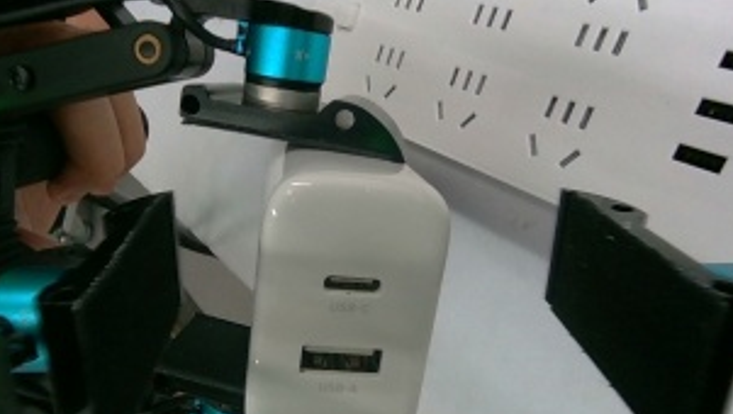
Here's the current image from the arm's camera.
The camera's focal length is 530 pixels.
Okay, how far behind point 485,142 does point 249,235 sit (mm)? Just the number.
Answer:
132
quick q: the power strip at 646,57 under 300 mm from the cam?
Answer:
Yes.
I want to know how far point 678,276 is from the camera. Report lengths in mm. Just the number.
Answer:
83
